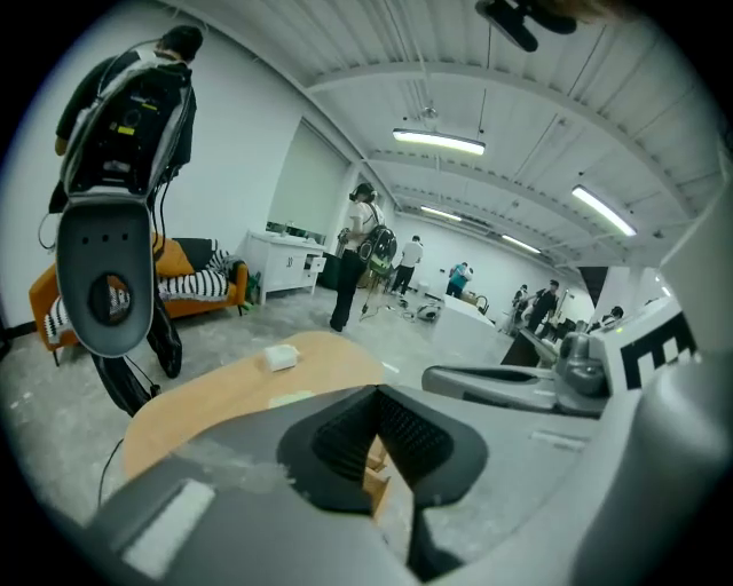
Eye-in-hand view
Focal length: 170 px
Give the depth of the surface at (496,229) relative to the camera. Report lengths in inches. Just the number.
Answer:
155.5
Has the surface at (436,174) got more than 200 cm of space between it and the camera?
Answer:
yes
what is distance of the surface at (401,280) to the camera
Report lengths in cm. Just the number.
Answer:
404.1
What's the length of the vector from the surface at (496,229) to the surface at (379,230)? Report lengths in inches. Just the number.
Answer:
170.4
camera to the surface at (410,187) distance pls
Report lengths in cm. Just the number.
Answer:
386.4
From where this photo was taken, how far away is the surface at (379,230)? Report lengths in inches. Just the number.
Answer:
60.3
